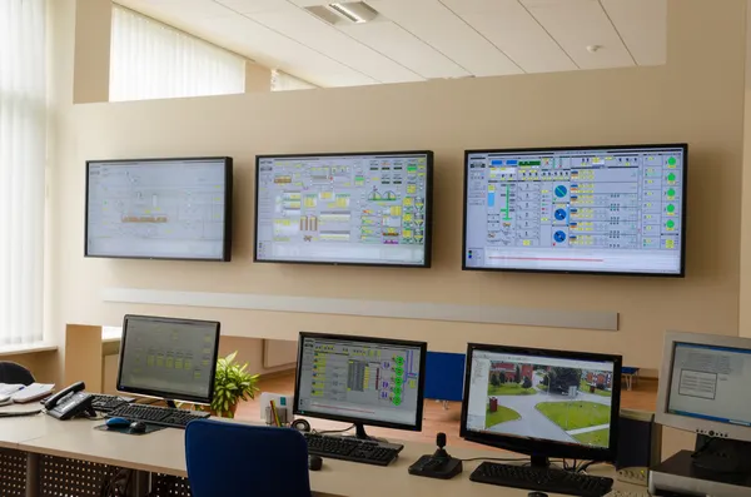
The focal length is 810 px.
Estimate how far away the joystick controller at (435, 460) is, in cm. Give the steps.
Edges: (408, 468), (462, 468)
True size across the line of sight ≈ 19.3 cm
Apparent size = 462 − 408 = 54 px
Depth = focal length × true size ÷ apparent size = 810 × 19.3 ÷ 54 = 289.5 cm
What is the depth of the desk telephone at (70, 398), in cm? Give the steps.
Edges: (44, 400), (92, 400)
True size across the line of sight ≈ 21.3 cm
Apparent size = 92 − 44 = 48 px
Depth = focal length × true size ÷ apparent size = 810 × 21.3 ÷ 48 = 359.4 cm
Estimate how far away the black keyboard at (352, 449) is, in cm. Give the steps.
Edges: (304, 437), (400, 451)
True size across the line of sight ≈ 36.5 cm
Apparent size = √((400 − 304)² + (451 − 437)²) = 97 px
Depth = focal length × true size ÷ apparent size = 810 × 36.5 ÷ 97 = 304.8 cm
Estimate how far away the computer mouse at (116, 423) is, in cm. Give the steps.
Edges: (105, 423), (130, 422)
True size across the line of sight ≈ 10.4 cm
Apparent size = √((130 − 105)² + (423 − 422)²) = 25 px
Depth = focal length × true size ÷ apparent size = 810 × 10.4 ÷ 25 = 337.0 cm
